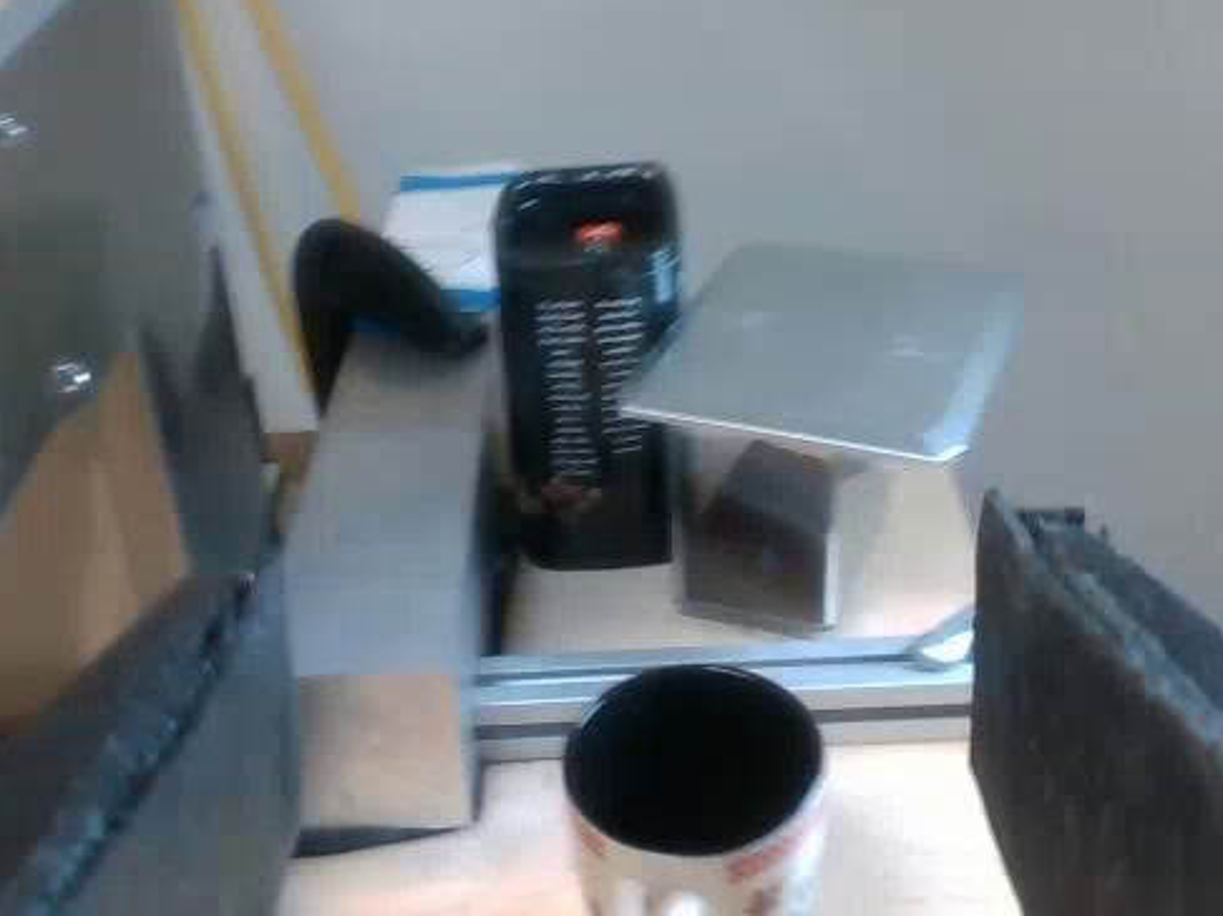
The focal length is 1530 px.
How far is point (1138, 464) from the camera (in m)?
1.214
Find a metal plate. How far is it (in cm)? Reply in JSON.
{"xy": [834, 351], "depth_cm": 64.8}
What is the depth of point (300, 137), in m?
1.116
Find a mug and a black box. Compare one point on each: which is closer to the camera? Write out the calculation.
Mug: at (695, 791), depth ≈ 51.5 cm
Black box: at (587, 363), depth ≈ 66.7 cm
Depths: 51.5 < 66.7
Closer to the camera: mug
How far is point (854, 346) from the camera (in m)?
0.649
